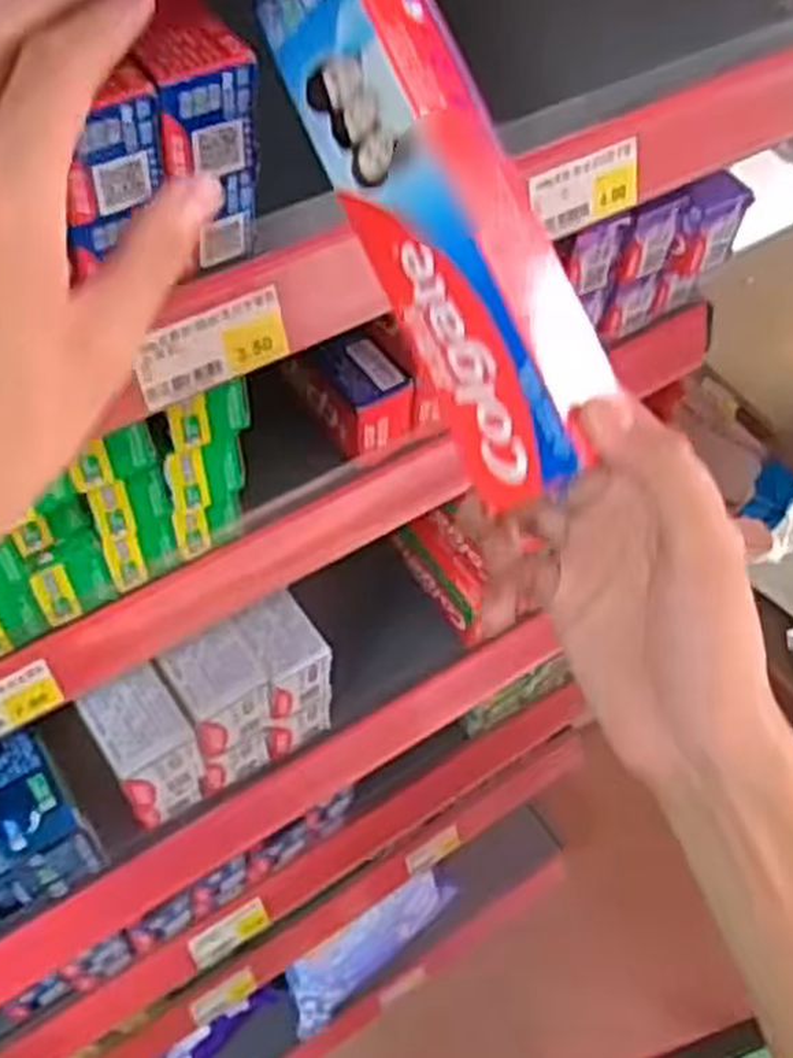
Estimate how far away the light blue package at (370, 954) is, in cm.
121.1
